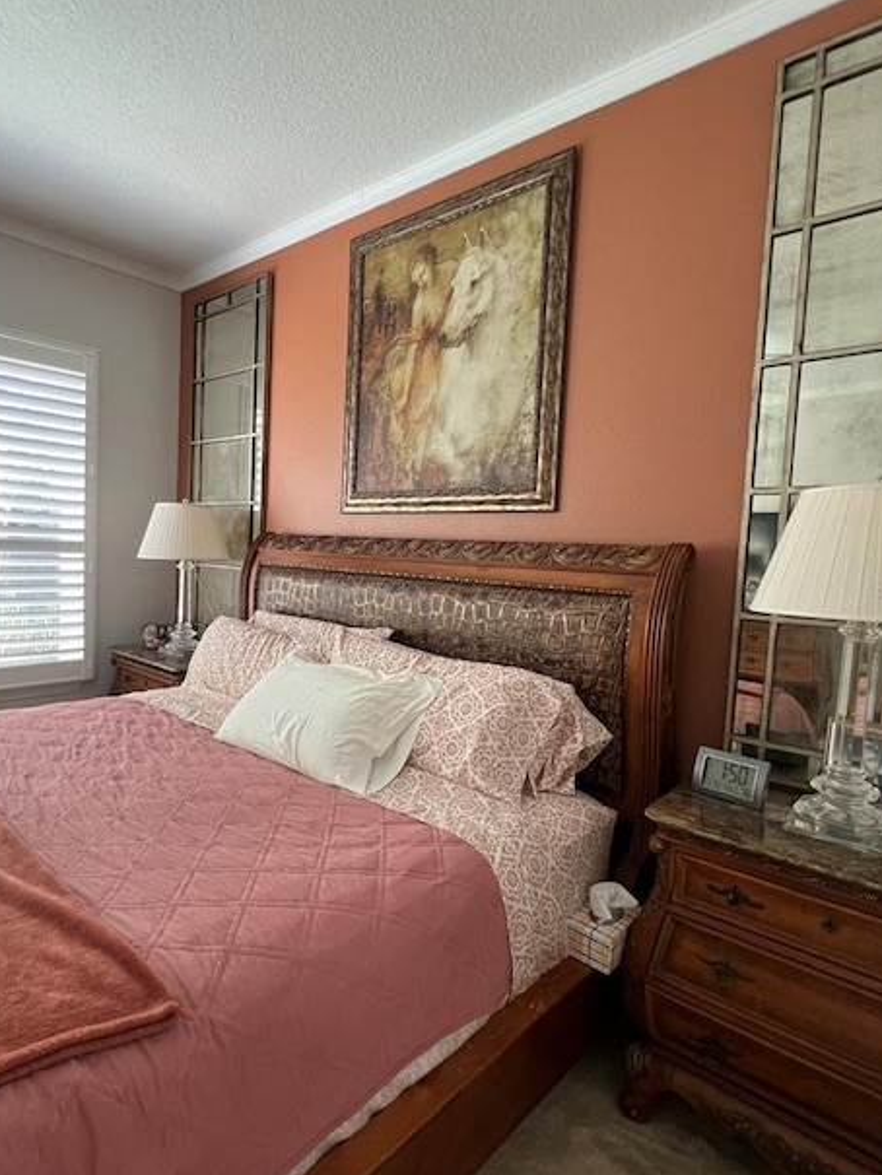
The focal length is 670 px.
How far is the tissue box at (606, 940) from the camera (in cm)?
168.7
